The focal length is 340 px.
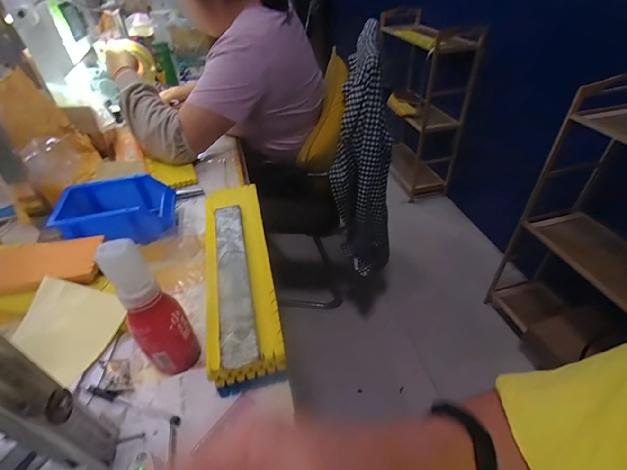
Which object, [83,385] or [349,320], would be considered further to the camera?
[349,320]

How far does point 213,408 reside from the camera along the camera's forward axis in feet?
1.26

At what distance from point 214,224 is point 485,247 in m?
1.36

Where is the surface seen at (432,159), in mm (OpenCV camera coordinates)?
(625, -396, 1795)

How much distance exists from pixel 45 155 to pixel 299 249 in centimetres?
113.7

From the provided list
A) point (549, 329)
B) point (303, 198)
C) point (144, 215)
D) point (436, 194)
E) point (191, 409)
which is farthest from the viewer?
point (436, 194)

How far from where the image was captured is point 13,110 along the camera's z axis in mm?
629

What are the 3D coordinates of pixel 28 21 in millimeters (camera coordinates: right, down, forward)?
(-646, -484, 772)

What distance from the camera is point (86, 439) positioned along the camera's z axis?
303mm

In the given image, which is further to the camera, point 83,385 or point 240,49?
point 240,49

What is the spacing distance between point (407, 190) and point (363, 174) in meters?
1.02

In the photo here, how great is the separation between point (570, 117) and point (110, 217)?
1105 mm

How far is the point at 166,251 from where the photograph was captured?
579 millimetres

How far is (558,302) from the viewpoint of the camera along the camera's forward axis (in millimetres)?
1275

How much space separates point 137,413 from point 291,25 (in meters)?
0.90

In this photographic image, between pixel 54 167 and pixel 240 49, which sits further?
pixel 240 49

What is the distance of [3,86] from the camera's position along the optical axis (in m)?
0.62

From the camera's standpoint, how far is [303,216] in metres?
1.11

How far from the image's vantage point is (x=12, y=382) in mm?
232

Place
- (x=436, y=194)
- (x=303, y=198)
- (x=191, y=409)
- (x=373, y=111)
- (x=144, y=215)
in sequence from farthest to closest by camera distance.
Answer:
(x=436, y=194)
(x=303, y=198)
(x=373, y=111)
(x=144, y=215)
(x=191, y=409)

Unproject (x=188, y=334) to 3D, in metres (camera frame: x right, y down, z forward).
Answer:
(-0.149, 0.118, 0.404)

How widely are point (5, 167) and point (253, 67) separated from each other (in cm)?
51.9

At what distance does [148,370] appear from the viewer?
429 millimetres
